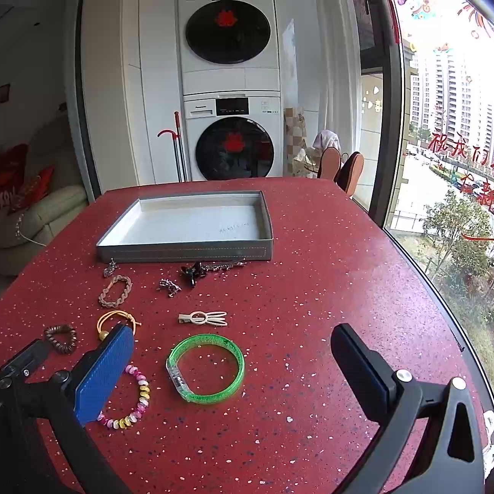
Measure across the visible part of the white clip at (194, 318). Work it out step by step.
Real size ≈ 5.4 cm
Edge pixels: (178, 318), (224, 319)
Size in pixels = √((224 − 178)² + (319 − 318)²) = 46 px
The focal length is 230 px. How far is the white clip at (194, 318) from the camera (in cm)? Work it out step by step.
Distance from the camera = focal length × real size / size in pixels = 230 × 5.4 / 46 = 27.0 cm
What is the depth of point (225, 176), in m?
1.466
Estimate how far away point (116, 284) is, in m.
0.323
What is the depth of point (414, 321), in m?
0.226
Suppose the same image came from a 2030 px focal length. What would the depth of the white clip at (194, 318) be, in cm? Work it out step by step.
Distance from the camera = focal length × real size / size in pixels = 2030 × 5.4 / 46 = 238.3 cm
